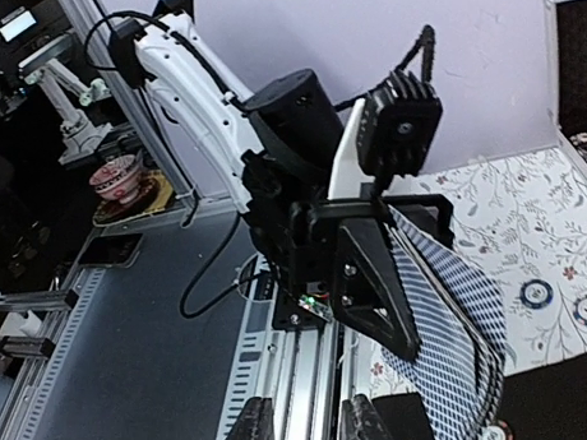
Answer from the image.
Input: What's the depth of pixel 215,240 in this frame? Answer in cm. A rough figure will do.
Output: About 73 cm from the camera.
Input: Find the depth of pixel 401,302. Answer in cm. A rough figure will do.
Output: The camera is 20 cm from pixel 401,302.
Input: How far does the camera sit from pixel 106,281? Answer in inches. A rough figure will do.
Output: The depth is 30 in.
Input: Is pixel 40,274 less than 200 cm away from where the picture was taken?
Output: no
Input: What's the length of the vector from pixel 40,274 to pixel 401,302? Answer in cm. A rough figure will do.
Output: The distance is about 273 cm.
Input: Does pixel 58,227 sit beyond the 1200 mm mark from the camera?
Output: yes
